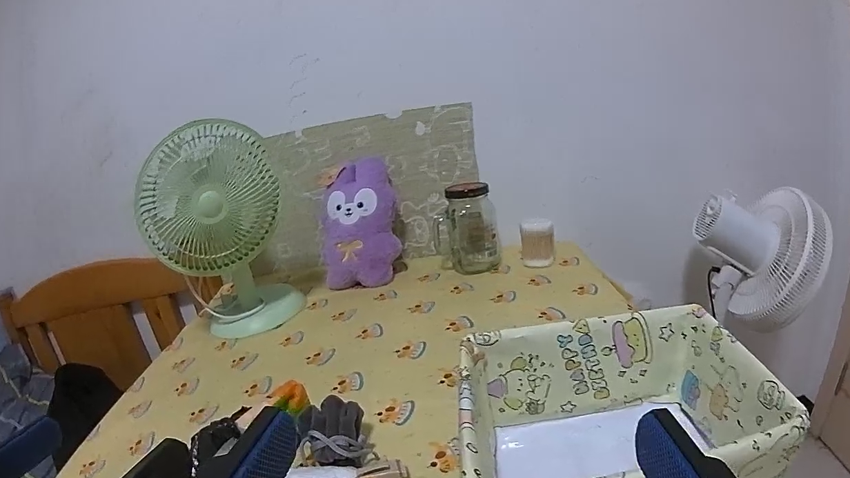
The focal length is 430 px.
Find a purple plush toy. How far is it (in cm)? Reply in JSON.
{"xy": [359, 243], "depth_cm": 67.8}
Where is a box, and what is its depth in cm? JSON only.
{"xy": [555, 398], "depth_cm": 32.4}
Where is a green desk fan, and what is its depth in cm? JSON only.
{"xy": [210, 186], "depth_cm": 46.4}
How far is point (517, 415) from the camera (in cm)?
32.9
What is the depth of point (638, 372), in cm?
32.0
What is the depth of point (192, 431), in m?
0.379
